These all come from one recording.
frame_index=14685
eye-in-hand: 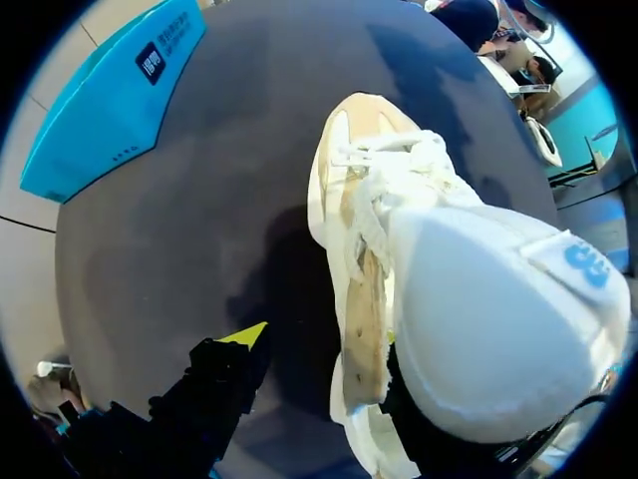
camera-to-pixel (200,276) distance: 16.4 cm
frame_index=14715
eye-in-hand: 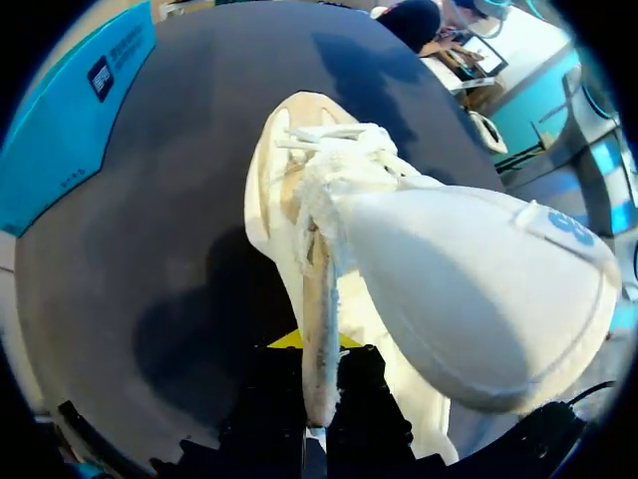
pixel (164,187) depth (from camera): 15.0 cm
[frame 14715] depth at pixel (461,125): 29.4 cm
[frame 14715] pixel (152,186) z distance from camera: 14.7 cm
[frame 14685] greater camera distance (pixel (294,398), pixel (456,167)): Pixel (456,167)
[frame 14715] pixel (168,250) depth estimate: 14.2 cm
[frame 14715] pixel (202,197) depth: 15.8 cm
